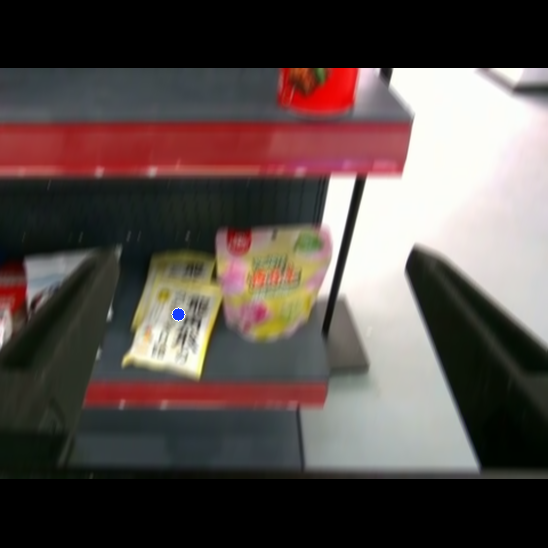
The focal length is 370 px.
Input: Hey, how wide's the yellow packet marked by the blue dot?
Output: 11.8 centimetres.
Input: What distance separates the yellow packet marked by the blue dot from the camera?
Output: 66.9 centimetres.
